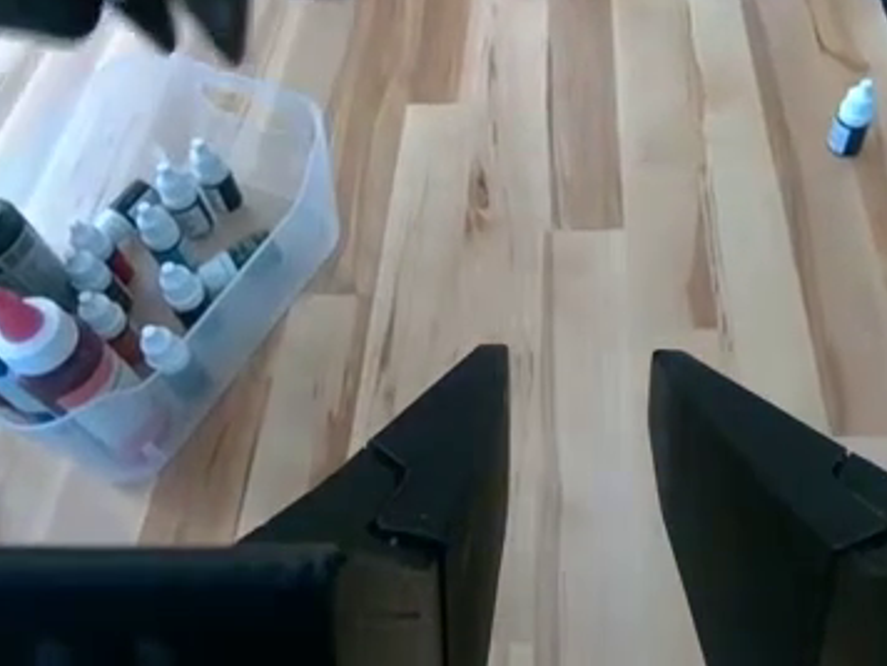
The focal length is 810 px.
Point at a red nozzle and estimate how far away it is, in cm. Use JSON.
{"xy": [18, 318], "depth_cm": 31.5}
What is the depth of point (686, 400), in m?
0.090
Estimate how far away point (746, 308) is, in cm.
42.1
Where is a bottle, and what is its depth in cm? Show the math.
Position in the image: (853, 118)
Edge pixels: (838, 155), (870, 79)
Apparent span = sqrt((870 - 838)^2 + (155 - 79)^2) = 82 px
True span ≈ 4.7 cm
Distance = focal length * true span / apparent span = 810 * 4.7 / 82 = 46.4 cm
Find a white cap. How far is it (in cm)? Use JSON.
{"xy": [178, 280], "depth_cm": 39.6}
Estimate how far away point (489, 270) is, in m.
0.443
